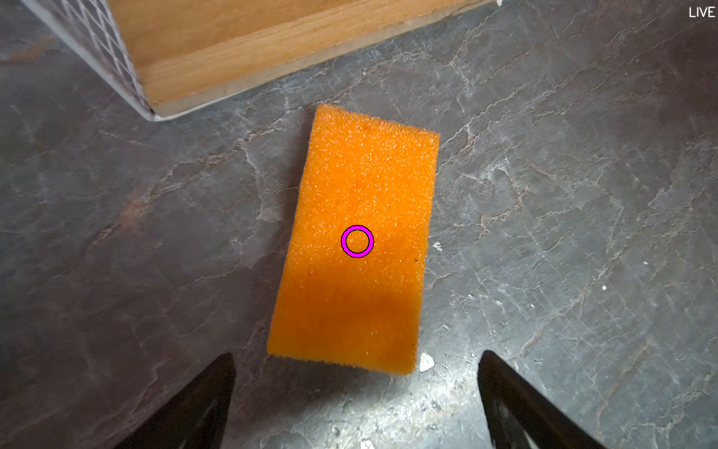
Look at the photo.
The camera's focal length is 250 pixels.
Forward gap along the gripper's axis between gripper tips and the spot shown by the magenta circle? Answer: Something like 4.4 centimeters.
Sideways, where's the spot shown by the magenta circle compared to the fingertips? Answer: 0.2 centimeters to the right.
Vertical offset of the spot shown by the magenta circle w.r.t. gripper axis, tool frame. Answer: It's 2.6 centimeters up.
